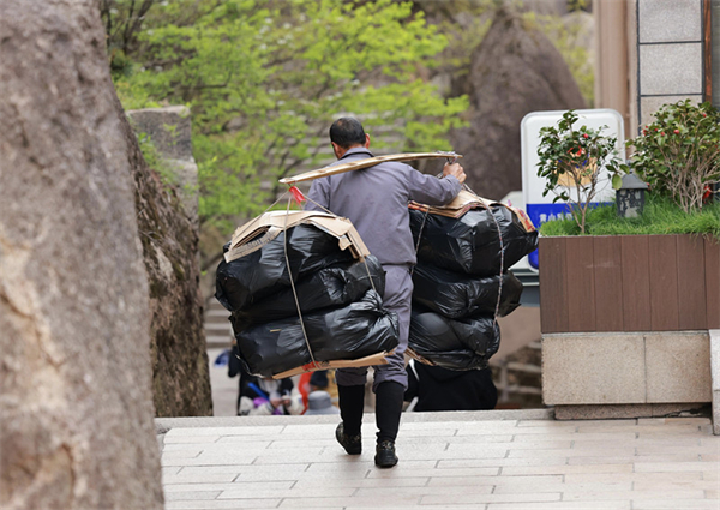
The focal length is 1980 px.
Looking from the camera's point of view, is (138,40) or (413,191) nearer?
(413,191)

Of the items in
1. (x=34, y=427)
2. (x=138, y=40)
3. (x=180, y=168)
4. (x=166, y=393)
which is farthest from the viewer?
(x=138, y=40)

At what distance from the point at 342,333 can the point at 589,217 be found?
406 cm

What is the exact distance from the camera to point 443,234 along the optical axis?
10.8 meters

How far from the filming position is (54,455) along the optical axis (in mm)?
4562

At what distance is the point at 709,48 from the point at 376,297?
625cm

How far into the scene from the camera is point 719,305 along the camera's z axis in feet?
38.2

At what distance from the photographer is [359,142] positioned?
1062cm

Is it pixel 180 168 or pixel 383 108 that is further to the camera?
pixel 383 108

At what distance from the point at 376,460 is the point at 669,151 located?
3062mm

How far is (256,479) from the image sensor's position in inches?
392

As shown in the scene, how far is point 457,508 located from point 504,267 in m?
2.80

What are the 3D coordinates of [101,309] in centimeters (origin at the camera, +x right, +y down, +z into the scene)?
(-64, 13, 491)

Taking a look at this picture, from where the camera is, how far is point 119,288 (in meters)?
5.09

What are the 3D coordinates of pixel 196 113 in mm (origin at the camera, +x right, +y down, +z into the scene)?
(-2597, -2245, 31328)

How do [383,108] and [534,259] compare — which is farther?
[383,108]

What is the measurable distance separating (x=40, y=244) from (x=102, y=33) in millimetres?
1002

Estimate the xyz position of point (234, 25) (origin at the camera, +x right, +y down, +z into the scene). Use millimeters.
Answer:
(-1810, -3308, 28516)

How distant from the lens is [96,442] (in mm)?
4703

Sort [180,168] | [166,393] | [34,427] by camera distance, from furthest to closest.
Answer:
[180,168] → [166,393] → [34,427]

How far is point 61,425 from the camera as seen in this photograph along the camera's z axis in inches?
181

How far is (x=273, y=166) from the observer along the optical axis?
118 ft

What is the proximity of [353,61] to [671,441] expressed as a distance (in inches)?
877
